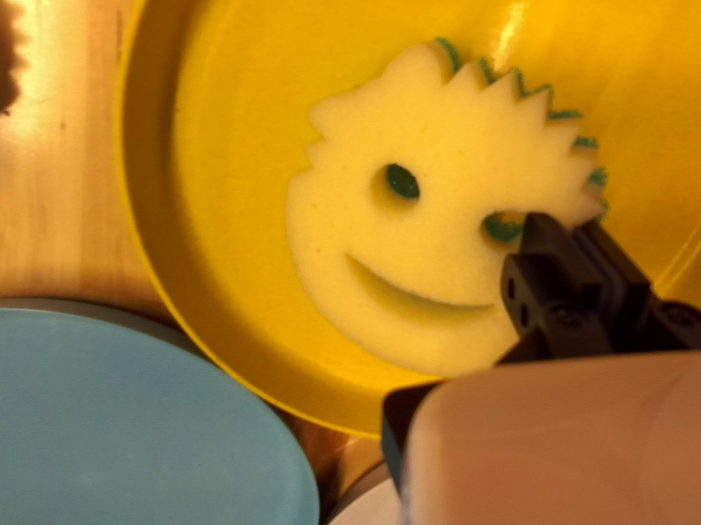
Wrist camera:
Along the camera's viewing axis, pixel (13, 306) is 205 millimeters out.
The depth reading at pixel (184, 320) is 208 millimeters.
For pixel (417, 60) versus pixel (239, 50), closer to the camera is pixel (417, 60).
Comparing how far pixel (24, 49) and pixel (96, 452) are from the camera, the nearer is pixel (24, 49).
